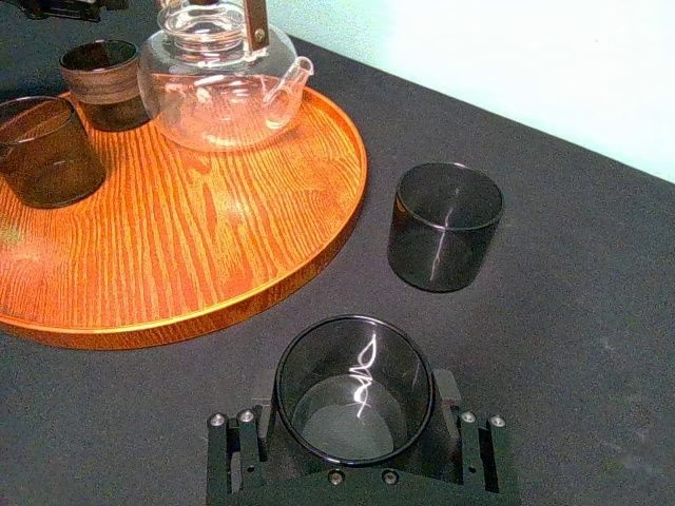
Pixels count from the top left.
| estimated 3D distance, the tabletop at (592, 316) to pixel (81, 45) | 19 inches |
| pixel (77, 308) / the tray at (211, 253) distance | 3 inches |
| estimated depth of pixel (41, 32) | 22 inches |
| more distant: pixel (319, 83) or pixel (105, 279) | pixel (319, 83) |
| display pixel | can't see any display |
